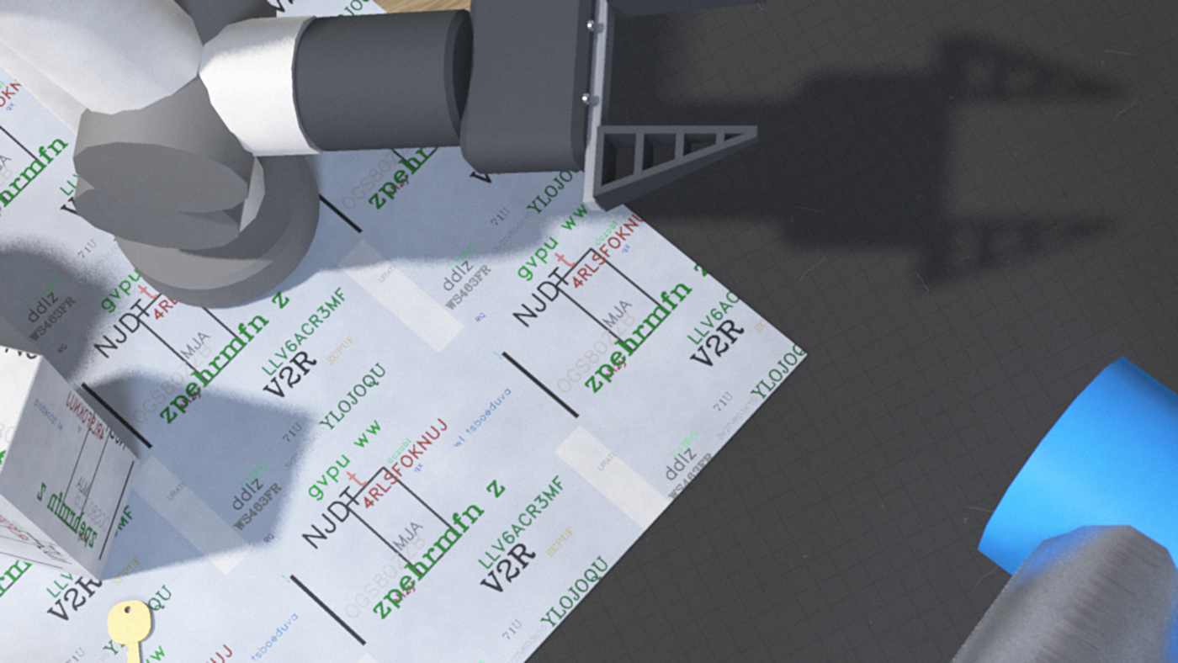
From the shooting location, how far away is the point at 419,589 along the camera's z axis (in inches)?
51.30

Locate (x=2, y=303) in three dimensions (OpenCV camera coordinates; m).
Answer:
(-0.309, -0.015, 1.381)

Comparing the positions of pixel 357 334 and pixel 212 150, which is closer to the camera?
pixel 212 150

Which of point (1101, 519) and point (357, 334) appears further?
point (357, 334)

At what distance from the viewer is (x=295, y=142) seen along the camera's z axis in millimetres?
1180

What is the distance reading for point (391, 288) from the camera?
1.360 meters

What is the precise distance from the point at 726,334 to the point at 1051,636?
48.8 centimetres

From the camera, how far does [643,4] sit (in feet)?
3.786

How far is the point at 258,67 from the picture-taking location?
1.167 metres

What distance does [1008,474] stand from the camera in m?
1.292

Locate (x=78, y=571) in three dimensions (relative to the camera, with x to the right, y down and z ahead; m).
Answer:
(-0.255, 0.120, 1.312)

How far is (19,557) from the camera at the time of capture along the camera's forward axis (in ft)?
4.333

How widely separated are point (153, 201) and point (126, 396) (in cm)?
16.3

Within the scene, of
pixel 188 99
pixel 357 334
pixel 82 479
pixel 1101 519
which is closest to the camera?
pixel 1101 519

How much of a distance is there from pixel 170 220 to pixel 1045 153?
0.445 m

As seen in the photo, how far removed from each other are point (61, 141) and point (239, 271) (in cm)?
14.8

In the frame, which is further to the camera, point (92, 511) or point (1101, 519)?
point (92, 511)

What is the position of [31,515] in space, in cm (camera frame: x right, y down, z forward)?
(-25.8, 8.5, 121.7)

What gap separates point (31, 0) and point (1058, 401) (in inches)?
21.20

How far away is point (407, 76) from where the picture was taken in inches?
45.18

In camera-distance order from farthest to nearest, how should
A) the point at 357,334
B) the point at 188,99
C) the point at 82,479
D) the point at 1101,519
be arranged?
the point at 357,334, the point at 82,479, the point at 188,99, the point at 1101,519

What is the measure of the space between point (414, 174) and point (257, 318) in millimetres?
112

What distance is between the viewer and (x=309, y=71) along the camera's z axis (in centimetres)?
116.1
